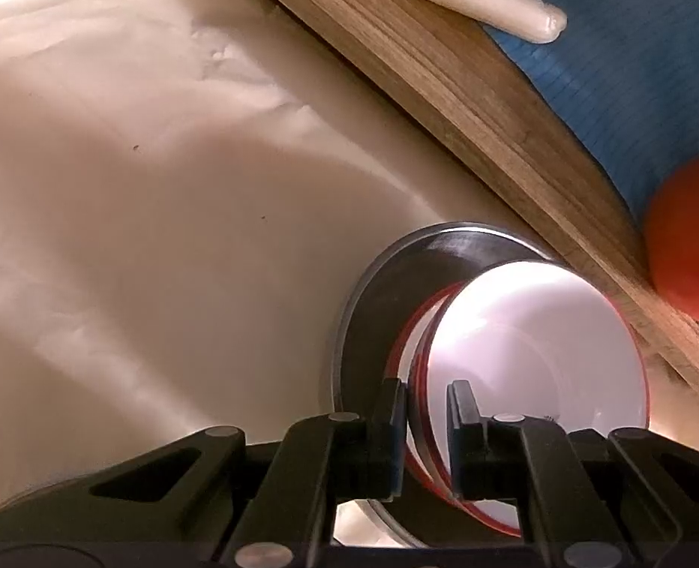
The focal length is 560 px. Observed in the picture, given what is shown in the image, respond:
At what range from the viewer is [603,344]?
0.18 m

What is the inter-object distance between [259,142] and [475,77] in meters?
0.09

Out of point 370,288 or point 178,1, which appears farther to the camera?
point 178,1

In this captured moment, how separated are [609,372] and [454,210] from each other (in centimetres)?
10.7

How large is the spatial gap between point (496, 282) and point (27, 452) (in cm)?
16.0

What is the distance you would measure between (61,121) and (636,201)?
0.786ft

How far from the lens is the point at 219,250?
0.685 feet

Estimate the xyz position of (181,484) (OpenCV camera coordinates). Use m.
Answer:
(-0.026, 0.030, 0.078)

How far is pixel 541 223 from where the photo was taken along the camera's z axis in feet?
0.67

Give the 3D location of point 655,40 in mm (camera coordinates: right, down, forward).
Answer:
(127, -104, 198)

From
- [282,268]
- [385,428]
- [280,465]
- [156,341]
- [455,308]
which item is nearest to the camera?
[280,465]

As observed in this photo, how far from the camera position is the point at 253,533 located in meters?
0.07

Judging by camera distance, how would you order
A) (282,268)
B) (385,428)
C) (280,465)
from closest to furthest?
1. (280,465)
2. (385,428)
3. (282,268)

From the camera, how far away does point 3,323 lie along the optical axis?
0.548 feet

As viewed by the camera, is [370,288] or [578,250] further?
[578,250]

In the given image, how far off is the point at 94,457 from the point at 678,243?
21.9 cm

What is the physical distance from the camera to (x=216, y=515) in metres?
0.08

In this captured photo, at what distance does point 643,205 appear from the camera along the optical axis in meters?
0.21

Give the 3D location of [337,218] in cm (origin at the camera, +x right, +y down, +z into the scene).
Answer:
(-0.5, -2.7, 23.3)

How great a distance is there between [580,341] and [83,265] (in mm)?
174

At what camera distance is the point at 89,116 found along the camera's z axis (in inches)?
8.00

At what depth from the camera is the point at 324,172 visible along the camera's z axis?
238 mm
